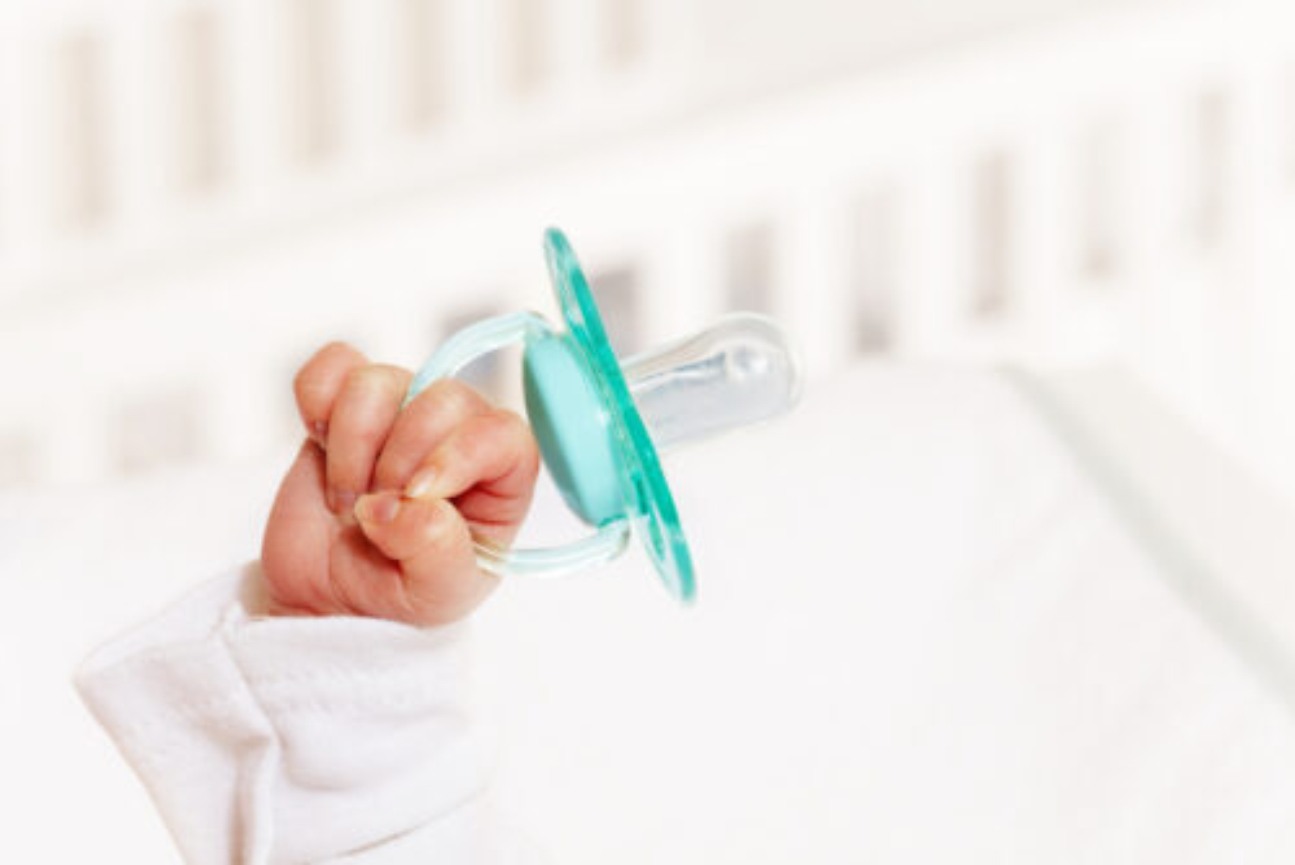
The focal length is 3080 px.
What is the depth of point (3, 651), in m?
0.456
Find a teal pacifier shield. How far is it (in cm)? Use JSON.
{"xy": [617, 431], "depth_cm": 34.5}
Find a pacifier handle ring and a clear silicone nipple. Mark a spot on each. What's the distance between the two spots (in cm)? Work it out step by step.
Pacifier handle ring: pixel (490, 552), depth ≈ 36.8 cm
Clear silicone nipple: pixel (716, 379), depth ≈ 36.1 cm
Gap in the image plane ≈ 3.4 cm
Depth gap = 36.8 - 36.1 = 0.7 cm
Total distance = √(gap in the image plane² + depth gap²) = √(3.4² + 0.7²) = 3.5 cm
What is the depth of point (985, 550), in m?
0.495
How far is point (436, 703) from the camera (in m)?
0.399
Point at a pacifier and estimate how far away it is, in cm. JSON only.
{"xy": [622, 415], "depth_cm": 33.9}
